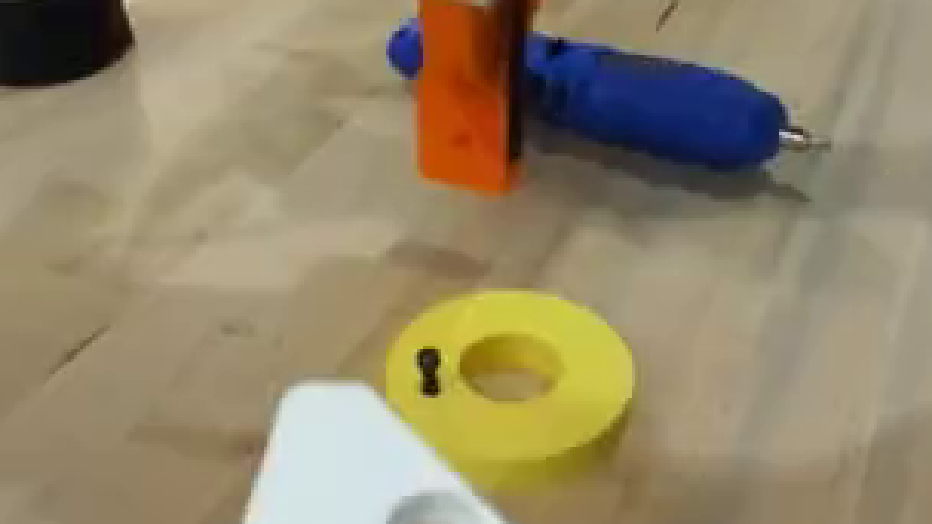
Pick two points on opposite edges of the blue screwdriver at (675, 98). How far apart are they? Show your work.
True span ≈ 4.3 cm
Endpoints: (663, 156), (682, 66)
Span in pixels = √((682 - 663)² + (156 - 66)²) = 92 px
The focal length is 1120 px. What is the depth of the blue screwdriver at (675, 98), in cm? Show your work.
Distance from the camera = focal length · true span / span in pixels = 1120 · 4.3 / 92 = 52.3 cm
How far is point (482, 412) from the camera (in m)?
0.380
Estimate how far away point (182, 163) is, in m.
0.526
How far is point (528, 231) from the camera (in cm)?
49.6
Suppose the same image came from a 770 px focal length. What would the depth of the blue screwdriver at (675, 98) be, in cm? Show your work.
Distance from the camera = focal length · true span / span in pixels = 770 · 4.3 / 92 = 36.0 cm
